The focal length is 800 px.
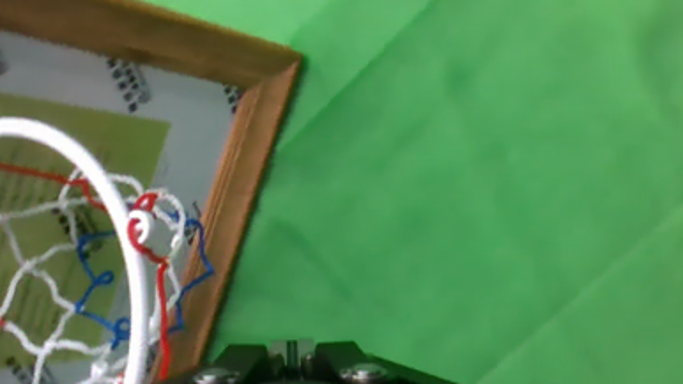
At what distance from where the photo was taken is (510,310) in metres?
0.478

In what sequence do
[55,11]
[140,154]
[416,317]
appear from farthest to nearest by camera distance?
[416,317], [140,154], [55,11]

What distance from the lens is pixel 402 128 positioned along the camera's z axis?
476mm

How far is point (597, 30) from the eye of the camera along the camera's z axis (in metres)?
0.450

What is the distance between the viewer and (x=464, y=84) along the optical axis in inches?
18.37

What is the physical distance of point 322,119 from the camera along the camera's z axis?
0.483 meters

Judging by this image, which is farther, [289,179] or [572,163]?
[289,179]

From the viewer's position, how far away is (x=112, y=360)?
464 millimetres

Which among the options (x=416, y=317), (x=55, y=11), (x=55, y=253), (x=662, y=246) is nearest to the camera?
(x=55, y=11)

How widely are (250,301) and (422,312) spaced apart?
10.7 centimetres

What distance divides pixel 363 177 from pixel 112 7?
0.608ft

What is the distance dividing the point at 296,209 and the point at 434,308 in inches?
4.00

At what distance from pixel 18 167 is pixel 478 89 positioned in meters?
0.255

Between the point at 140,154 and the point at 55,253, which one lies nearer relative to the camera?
the point at 55,253

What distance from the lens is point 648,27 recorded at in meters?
0.445

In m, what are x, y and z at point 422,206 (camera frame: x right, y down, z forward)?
(0.048, 0.008, 0.480)

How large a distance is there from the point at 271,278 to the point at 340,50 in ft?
0.485

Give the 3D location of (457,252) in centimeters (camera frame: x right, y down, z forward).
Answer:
(6.8, 3.5, 48.0)

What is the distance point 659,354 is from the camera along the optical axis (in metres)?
0.466

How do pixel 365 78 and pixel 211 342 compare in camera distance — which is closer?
pixel 365 78

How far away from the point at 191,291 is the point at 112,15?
0.190m

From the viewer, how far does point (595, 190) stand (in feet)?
1.514

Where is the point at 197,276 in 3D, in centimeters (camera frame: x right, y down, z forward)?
(-8.7, 5.1, 48.5)
